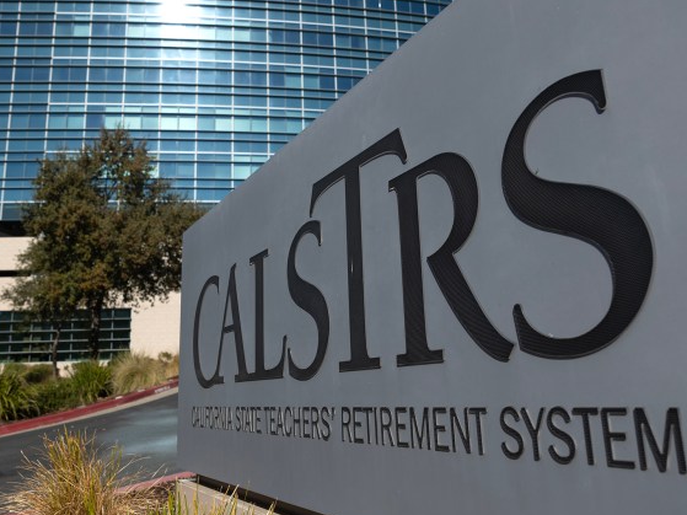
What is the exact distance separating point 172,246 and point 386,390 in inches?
858

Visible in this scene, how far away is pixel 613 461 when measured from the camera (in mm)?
2459

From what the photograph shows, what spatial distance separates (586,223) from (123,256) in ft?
71.9

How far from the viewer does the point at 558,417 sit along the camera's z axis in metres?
2.71

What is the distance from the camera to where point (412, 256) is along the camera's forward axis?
3690 mm

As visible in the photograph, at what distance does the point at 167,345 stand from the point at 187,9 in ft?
122

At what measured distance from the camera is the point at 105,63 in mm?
58457

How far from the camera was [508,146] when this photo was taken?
3034 mm

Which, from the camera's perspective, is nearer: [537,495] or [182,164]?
[537,495]

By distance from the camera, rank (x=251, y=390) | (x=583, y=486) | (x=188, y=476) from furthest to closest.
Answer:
(x=188, y=476), (x=251, y=390), (x=583, y=486)

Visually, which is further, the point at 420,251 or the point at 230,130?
the point at 230,130

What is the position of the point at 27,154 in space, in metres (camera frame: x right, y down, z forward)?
(-28.80, -9.42, 56.22)

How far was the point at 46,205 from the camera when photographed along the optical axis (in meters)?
23.1

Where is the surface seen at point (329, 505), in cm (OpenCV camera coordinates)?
(-9, 171, 436)

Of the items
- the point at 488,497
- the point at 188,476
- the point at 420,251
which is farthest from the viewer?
the point at 188,476

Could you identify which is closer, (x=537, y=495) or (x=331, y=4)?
(x=537, y=495)

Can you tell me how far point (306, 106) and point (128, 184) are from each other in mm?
38091

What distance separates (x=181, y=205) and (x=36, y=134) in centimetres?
3846

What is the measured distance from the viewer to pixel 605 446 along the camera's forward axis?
250 cm

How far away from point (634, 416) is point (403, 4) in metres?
69.6

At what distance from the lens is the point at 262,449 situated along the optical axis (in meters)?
5.38

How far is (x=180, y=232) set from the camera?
24.7m

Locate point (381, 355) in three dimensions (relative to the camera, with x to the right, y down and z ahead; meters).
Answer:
(0.23, 0.61, 3.89)
